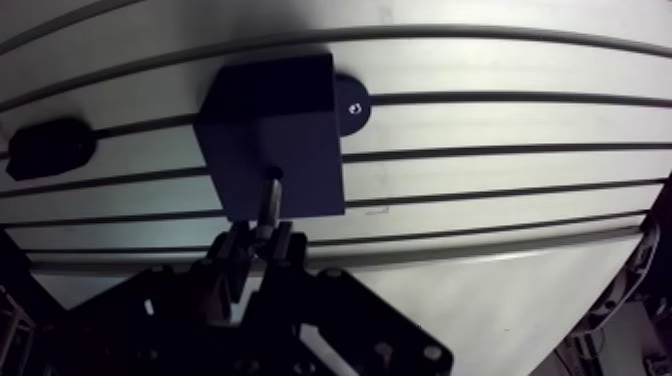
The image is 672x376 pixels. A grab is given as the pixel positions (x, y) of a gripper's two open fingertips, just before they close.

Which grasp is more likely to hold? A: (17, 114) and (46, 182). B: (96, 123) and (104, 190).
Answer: A

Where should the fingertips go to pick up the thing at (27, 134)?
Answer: [[37, 114], [69, 177]]

